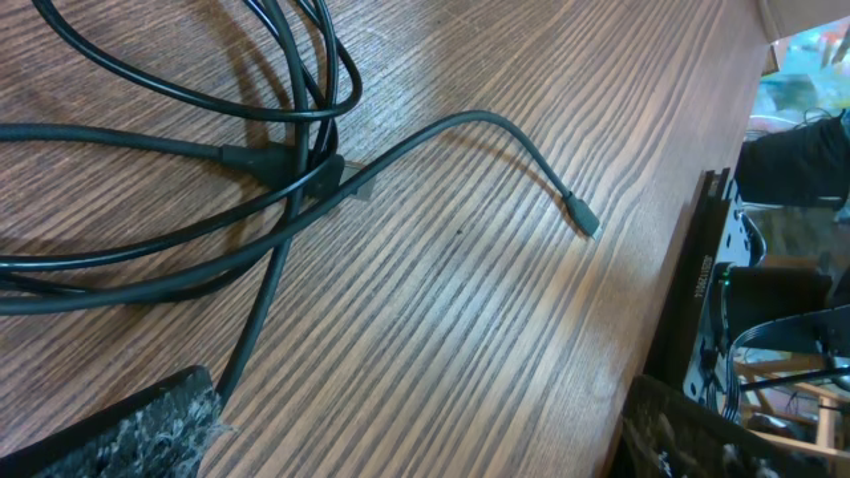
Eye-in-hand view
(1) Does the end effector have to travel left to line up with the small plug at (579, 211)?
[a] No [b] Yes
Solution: a
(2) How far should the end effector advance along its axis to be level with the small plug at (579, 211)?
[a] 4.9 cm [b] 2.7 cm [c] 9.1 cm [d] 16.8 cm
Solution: d
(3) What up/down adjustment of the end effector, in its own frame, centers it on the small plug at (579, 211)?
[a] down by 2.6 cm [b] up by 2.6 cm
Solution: a
